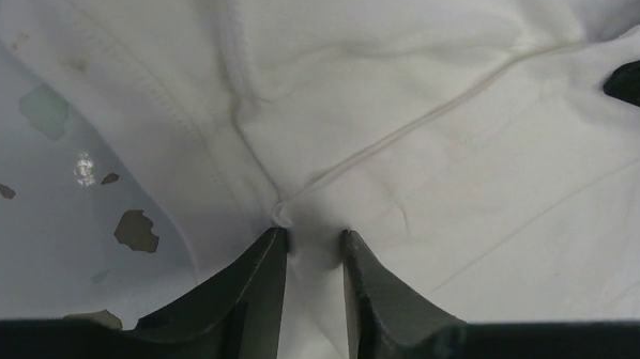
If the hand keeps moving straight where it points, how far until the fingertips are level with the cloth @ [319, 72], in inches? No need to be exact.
That'd be 1 inch.
